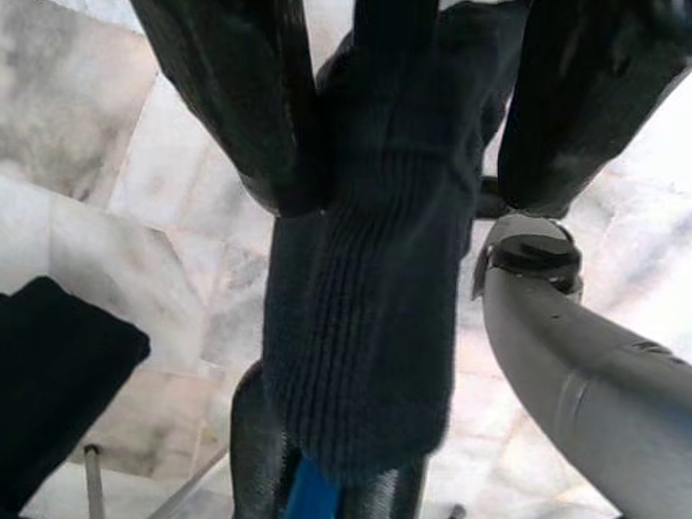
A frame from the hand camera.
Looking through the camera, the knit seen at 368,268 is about 7.8 cm away.
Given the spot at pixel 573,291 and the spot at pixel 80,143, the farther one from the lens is the spot at pixel 80,143.
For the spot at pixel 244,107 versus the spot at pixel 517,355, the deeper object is the spot at pixel 517,355.
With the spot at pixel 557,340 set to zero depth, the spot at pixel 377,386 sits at -26.3 cm.
